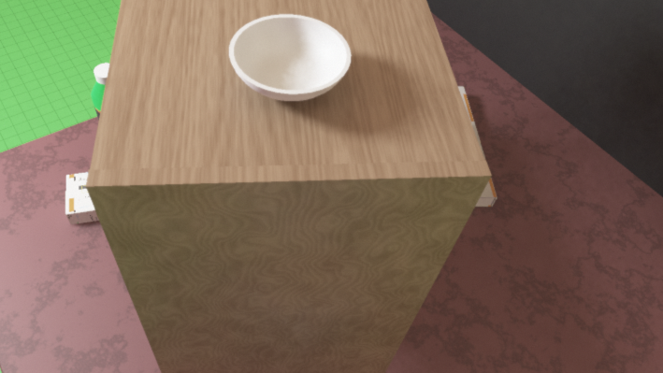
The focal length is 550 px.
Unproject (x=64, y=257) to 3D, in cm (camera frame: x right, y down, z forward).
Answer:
(-36.3, 9.7, 73.8)

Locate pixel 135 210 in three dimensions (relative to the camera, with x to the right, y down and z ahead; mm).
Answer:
(-120, 15, 334)

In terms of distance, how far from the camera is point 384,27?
0.430 metres

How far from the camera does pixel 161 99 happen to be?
35.9 cm

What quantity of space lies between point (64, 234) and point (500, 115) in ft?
2.428

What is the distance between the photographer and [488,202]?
86.4 centimetres

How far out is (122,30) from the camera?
0.397 metres

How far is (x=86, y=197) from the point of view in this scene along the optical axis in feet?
2.520

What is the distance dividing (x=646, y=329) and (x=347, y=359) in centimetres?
45.0

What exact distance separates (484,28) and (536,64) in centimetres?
12.6

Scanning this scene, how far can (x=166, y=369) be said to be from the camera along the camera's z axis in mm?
551

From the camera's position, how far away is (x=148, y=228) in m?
0.351

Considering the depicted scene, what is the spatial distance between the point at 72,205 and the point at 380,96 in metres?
0.552

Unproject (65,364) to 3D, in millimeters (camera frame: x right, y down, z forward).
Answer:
(-320, 215, 652)

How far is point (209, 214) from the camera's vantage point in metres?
0.346

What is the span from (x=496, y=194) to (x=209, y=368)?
505 millimetres

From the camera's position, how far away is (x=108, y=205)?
1.071 feet
